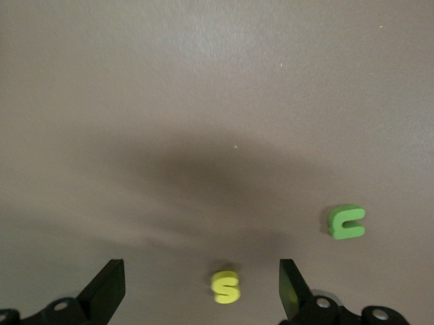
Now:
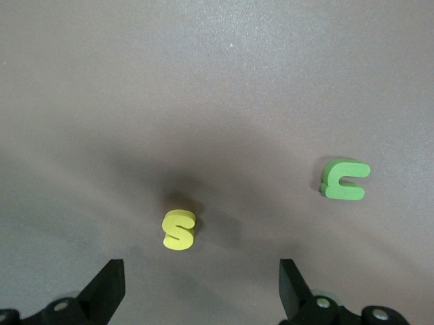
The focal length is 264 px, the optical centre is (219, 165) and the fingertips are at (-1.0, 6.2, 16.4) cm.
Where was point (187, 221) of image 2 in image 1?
[231, 280]
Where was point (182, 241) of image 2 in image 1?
[230, 296]
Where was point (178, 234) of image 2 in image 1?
[226, 291]
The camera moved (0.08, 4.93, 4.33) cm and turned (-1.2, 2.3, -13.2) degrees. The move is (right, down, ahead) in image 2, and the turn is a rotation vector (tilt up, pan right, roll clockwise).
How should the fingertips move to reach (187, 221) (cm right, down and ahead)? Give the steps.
Match in image 1: (231, 280)
Lens distortion: small
Without the rotation = (231, 280) rotated by (1.2, -2.3, 13.2) degrees = (195, 272)
Parallax in y = 272 - 221 = 51 px
Pixels from centre = 272 - 165 = 107 px
Depth = (focal length · move down - pixels from centre · move ahead) / parallax = (264 · 4.93 - 107 · 4.33) / 51 = (1301.52 - 463.31) / 51 = 838.21 / 51 = 16.4 cm
Right of the camera = (x - centre x) · depth / focal length = (187 - 219) · 16.4 / 264 = -2.0 cm
Down from the camera = (y - centre y) · depth / focal length = (221 - 165) · 16.4 / 264 = 3.5 cm
Offset = (right, down, depth) - fingertips = (-2.0, 3.5, 16.4) - (-1.0, 6.2, 16.4) = (-1.0, -2.7, 0.0) cm
If I closed now, would that point be between the fingertips? no
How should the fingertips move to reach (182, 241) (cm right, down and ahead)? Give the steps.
Match in image 1: (230, 296)
Lens distortion: small
Without the rotation = (230, 296) rotated by (1.2, -2.3, 13.2) degrees = (190, 287)
Parallax in y = 287 - 241 = 46 px
Pixels from centre = 287 - 165 = 122 px
Depth = (focal length · move down - pixels from centre · move ahead) / parallax = (264 · 4.93 - 122 · 4.33) / 46 = (1301.52 - 528.26) / 46 = 773.26 / 46 = 16.8 cm
Right of the camera = (x - centre x) · depth / focal length = (182 - 219) · 16.8 / 264 = -2.4 cm
Down from the camera = (y - centre y) · depth / focal length = (241 - 165) · 16.8 / 264 = 4.8 cm
Offset = (right, down, depth) - fingertips = (-2.4, 4.8, 16.8) - (-1.0, 6.2, 16.4) = (-1.4, -1.4, 0.4) cm
If I closed now, would that point be between the fingertips? maybe
